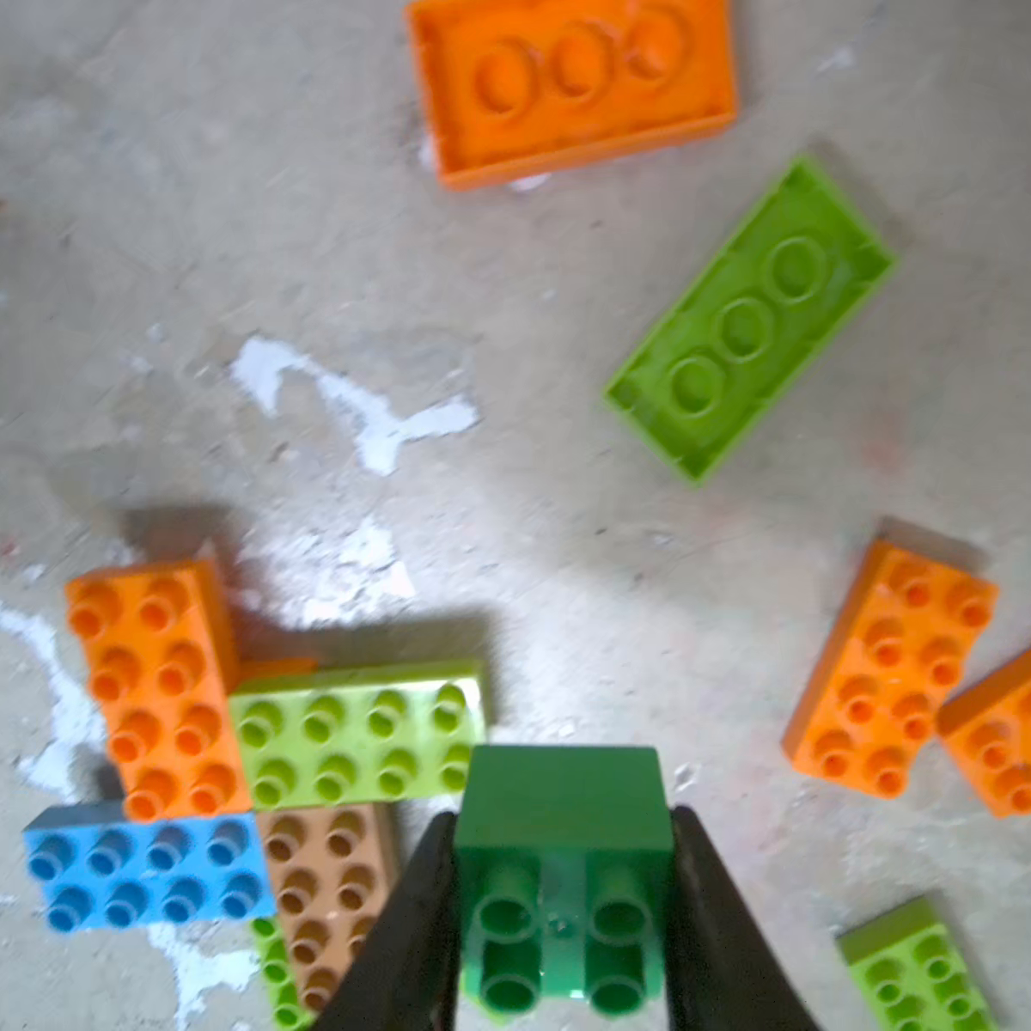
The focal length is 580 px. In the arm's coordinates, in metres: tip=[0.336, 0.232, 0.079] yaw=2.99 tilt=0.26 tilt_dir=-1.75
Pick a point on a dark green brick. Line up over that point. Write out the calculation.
Dark green brick: pixel (558, 858)
Going straight down, the gripper lands at: (558, 843)
Offset right in the image ≈ 0.000 m
Offset up in the image ≈ 0.007 m (measured in the arm's xy plane; from this camera angle, the point appears below the landing spot)
Image right, in the arm's axes = (cos(yaw), sin(yaw)) = (cos(2.99), sin(2.99)) = (-0.989, 0.151)
Image up, in the arm's axes = (-sin(yaw), cos(yaw)) = (-0.151, -0.989)
Move = offset right · image right + offset up · image up = 0.000 · (-0.989, 0.151) + 0.007 · (-0.151, -0.989) = (-0.001, -0.007) m
Target = tip + move = (0.336, 0.232) + (-0.001, -0.007) = (0.335, 0.225) m
Length of the move = √((-0.001)² + (-0.007)²) = 0.007 m
Lined up before the move (within 0.02 m)? 0.007 < 0.02, so yes
